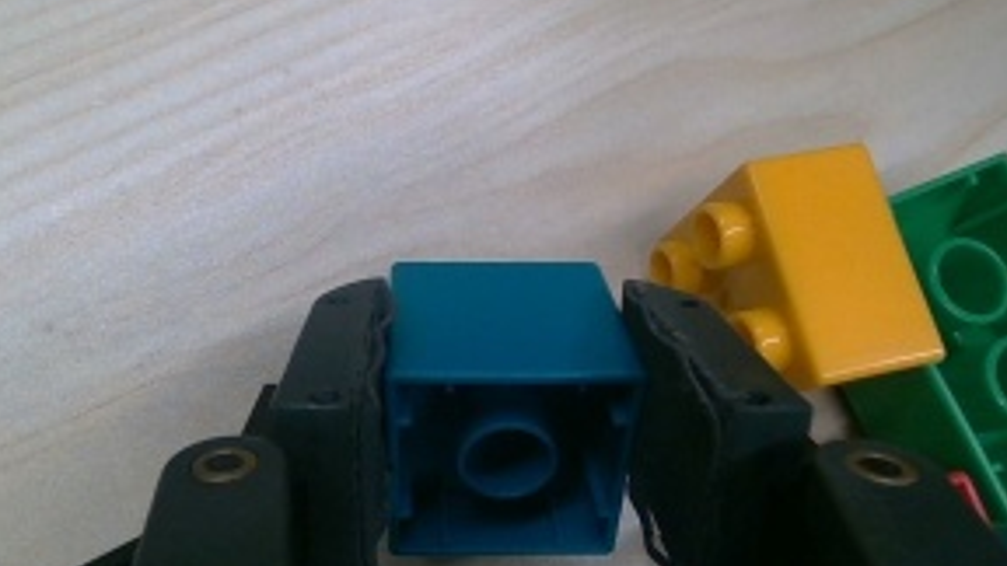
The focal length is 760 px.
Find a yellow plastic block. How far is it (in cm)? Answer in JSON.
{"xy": [819, 263], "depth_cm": 10.0}
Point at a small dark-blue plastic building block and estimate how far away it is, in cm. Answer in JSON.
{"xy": [505, 414], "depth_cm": 8.7}
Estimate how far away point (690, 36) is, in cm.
14.5
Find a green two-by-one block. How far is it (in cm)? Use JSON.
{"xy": [1005, 337], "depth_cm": 11.0}
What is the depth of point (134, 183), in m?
0.13
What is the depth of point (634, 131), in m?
0.14
